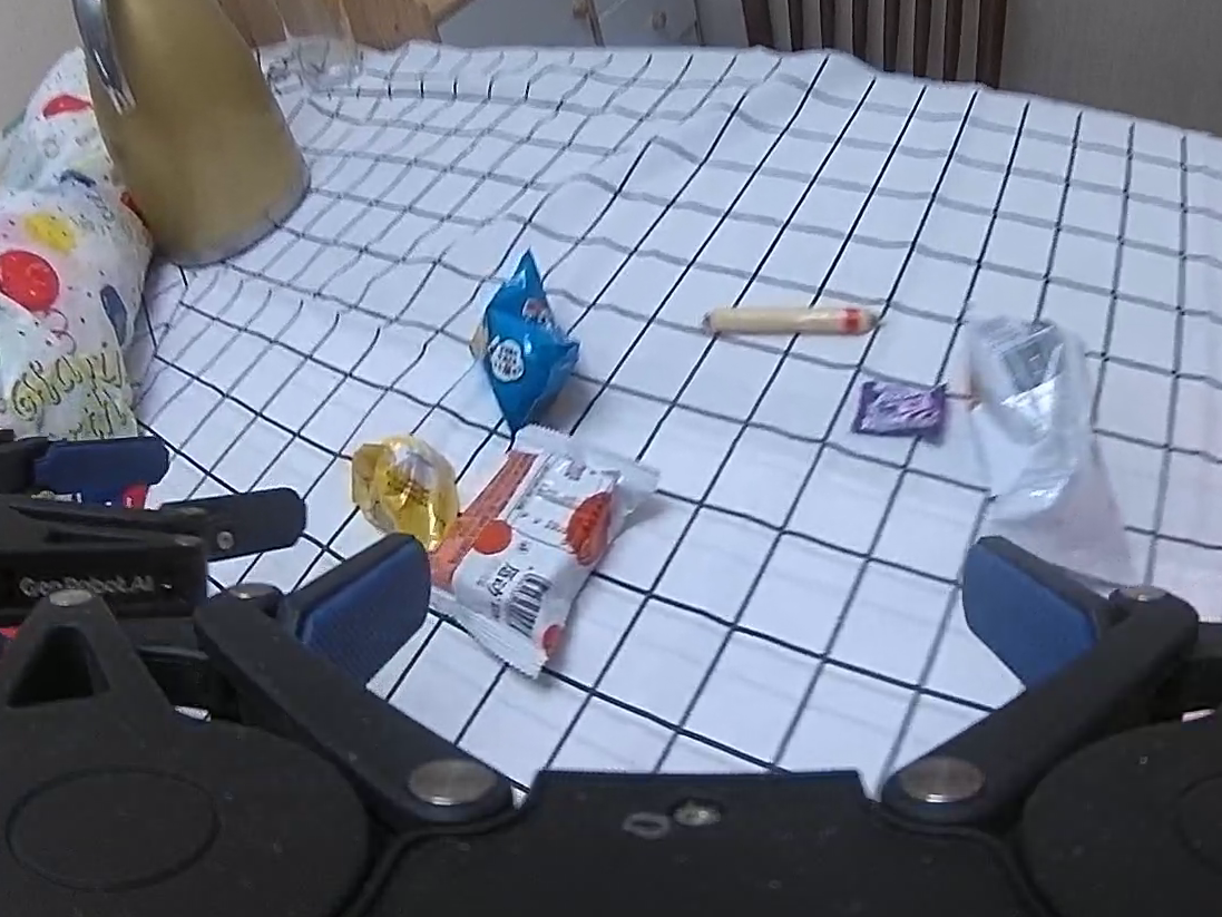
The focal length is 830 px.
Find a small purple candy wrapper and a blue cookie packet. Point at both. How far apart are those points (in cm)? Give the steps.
Small purple candy wrapper: at (893, 407), depth ≈ 37.4 cm
Blue cookie packet: at (528, 357), depth ≈ 37.7 cm
Difference across the image ≈ 16.9 cm
Depth difference = 37.7 - 37.4 = 0.3 cm
Total distance = sqrt(difference across the image^2 + depth difference^2) = sqrt(16.9^2 + 0.3^2) = 16.9 cm
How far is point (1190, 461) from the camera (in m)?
0.333
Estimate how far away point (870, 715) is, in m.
0.284
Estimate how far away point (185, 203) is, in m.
0.533
